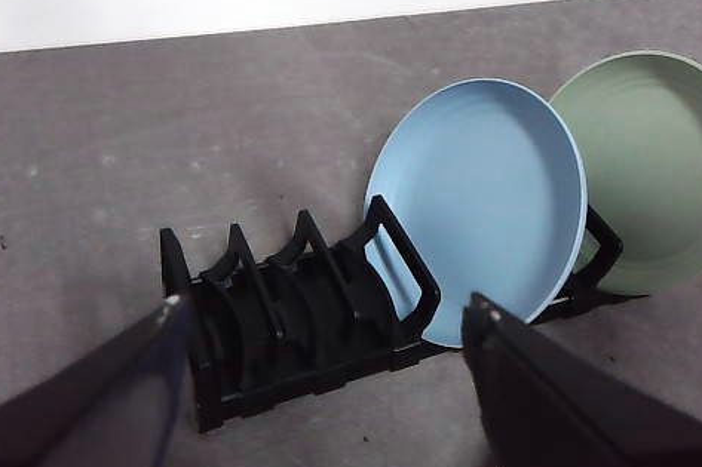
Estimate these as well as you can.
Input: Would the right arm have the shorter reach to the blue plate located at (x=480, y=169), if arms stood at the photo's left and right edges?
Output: Yes.
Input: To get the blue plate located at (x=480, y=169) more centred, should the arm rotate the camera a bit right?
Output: Yes.
